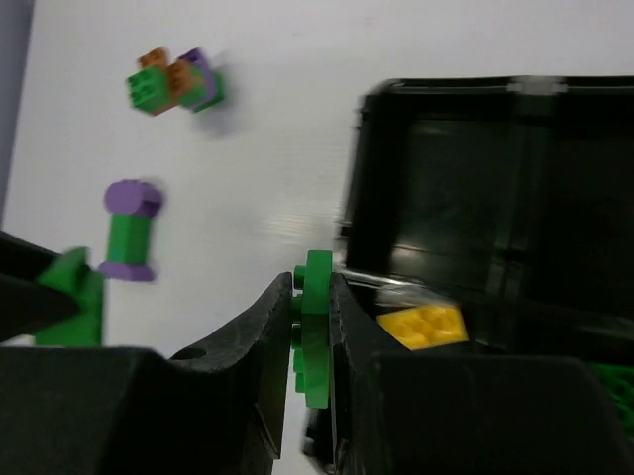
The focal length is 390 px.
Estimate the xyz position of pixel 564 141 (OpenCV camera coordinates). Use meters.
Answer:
(0.190, -0.075, 0.306)

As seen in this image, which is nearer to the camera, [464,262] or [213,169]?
[464,262]

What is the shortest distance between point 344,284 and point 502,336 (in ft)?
0.521

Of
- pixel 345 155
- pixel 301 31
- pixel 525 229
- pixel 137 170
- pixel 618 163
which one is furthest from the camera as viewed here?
pixel 137 170

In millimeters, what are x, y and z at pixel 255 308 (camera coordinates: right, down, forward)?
(-19, 20, 106)

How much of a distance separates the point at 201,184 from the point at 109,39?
286 mm

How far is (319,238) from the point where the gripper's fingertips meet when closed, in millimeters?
232

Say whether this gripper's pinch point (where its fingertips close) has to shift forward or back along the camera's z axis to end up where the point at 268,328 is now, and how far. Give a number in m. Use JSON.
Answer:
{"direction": "back", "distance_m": 0.058}

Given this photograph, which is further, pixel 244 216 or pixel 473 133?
pixel 244 216

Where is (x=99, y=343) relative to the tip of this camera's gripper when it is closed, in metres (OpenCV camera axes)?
(-0.118, 0.041, 0.062)

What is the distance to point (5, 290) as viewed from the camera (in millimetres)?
182

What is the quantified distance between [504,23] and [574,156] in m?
0.131

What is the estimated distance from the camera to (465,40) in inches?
13.51

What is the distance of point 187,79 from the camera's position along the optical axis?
38.4cm

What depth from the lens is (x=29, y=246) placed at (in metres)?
0.217

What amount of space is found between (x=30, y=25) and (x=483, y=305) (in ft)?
2.744

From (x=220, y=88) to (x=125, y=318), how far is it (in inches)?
11.82

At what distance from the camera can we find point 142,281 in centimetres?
45.1

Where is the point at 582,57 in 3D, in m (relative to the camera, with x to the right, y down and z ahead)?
(0.205, -0.141, 0.305)

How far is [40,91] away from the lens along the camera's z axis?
594 millimetres

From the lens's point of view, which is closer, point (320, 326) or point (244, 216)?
point (320, 326)

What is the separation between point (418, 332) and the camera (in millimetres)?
313

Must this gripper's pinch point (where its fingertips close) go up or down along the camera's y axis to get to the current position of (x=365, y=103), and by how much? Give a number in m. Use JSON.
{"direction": "up", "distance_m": 0.119}

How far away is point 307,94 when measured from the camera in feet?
1.316

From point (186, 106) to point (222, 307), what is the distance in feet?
0.720

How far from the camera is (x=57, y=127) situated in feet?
1.856

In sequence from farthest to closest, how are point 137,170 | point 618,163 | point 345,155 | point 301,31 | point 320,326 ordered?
point 137,170 → point 301,31 → point 345,155 → point 618,163 → point 320,326
